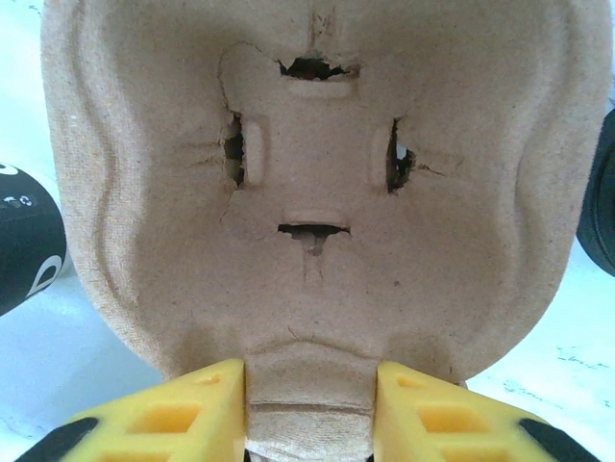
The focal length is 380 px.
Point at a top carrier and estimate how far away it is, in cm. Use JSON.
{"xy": [317, 173], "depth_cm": 11.4}
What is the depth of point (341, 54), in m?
0.101
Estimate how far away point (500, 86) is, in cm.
7.7
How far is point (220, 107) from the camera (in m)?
0.104
